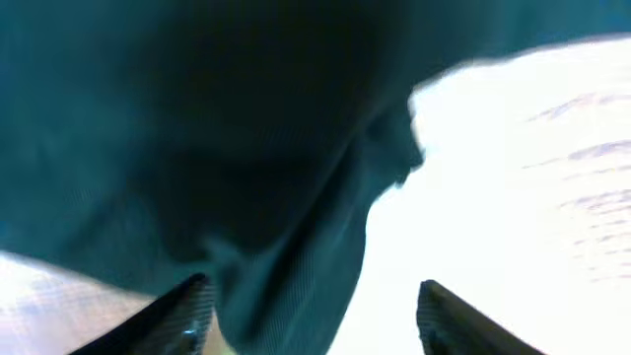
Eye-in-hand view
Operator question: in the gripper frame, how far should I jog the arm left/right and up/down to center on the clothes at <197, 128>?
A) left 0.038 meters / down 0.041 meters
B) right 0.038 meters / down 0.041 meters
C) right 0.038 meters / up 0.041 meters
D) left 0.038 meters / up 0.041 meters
D
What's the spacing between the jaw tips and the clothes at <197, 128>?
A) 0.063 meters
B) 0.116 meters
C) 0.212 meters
A
